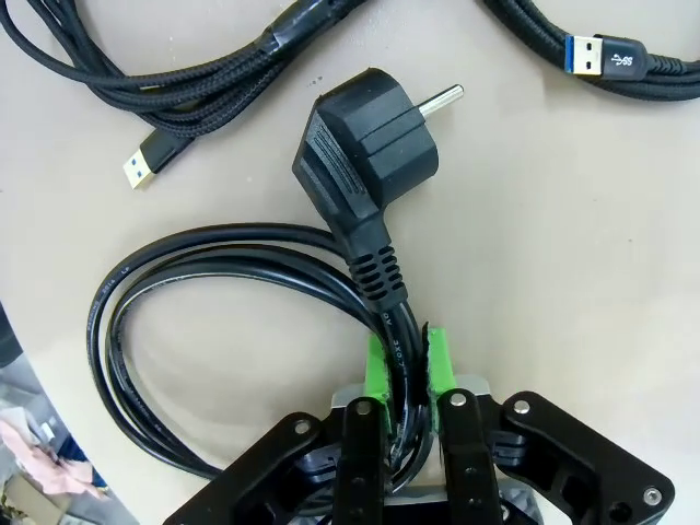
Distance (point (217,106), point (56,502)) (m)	3.382
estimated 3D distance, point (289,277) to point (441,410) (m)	0.073
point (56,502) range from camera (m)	1.983
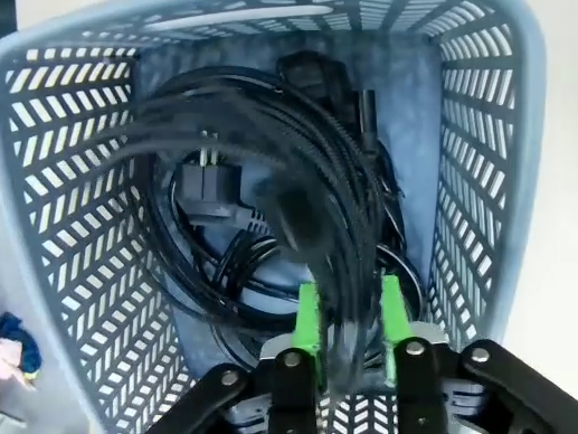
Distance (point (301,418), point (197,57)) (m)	0.223
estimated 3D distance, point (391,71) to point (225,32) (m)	0.098
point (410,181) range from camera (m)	0.246
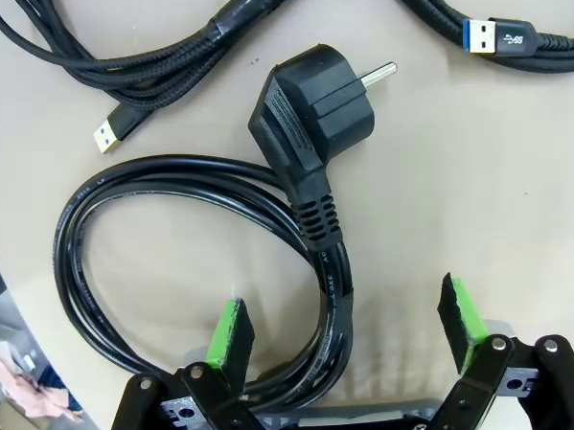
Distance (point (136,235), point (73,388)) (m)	0.193
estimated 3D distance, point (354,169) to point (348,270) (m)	0.042
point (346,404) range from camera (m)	0.203
